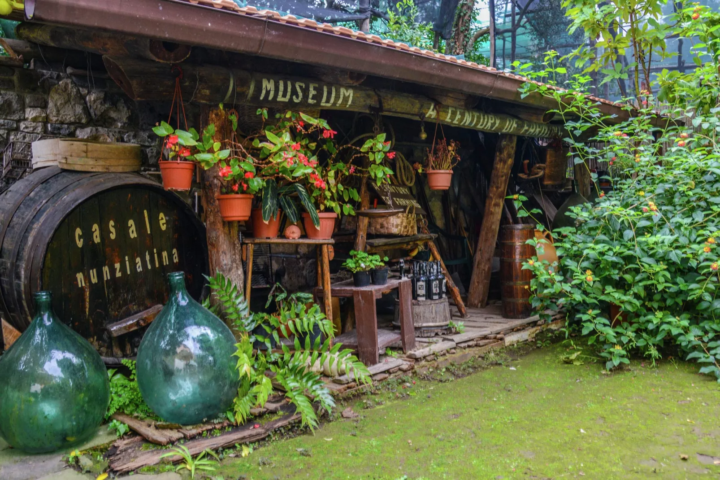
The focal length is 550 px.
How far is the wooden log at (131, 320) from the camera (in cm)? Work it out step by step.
Endpoints: (107, 330), (163, 307)
Actual size ≈ 37.9 cm
Apparent size = sqrt((163 - 107)^2 + (330 - 307)^2) = 61 px
Distance from the camera = focal length * actual size / apparent size = 550 * 37.9 / 61 = 341.7 cm
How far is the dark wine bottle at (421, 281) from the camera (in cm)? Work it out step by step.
Endpoints: (421, 261), (421, 300)
Actual size ≈ 35.9 cm
Apparent size = 300 - 261 = 39 px
Distance from the camera = focal length * actual size / apparent size = 550 * 35.9 / 39 = 506.3 cm
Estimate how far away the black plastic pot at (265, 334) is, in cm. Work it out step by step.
Endpoints: (261, 324), (261, 349)
Actual size ≈ 19.4 cm
Apparent size = 349 - 324 = 25 px
Distance from the camera = focal length * actual size / apparent size = 550 * 19.4 / 25 = 426.8 cm
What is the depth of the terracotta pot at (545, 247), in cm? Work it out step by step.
Endpoints: (540, 231), (548, 262)
Actual size ≈ 35.0 cm
Apparent size = sqrt((548 - 540)^2 + (262 - 231)^2) = 32 px
Distance from the camera = focal length * actual size / apparent size = 550 * 35.0 / 32 = 601.6 cm
